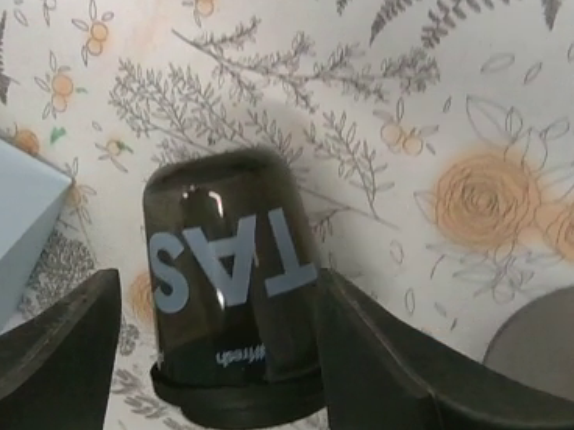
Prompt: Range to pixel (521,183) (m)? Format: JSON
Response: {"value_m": 0.262}

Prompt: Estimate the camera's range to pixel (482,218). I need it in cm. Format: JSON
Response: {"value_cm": 27.0}

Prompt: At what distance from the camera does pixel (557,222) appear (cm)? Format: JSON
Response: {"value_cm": 26.2}

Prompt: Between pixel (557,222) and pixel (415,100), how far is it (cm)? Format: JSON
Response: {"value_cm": 7.6}

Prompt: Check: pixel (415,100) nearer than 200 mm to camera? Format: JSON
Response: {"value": false}

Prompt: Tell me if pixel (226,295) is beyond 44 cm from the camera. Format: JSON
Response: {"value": false}

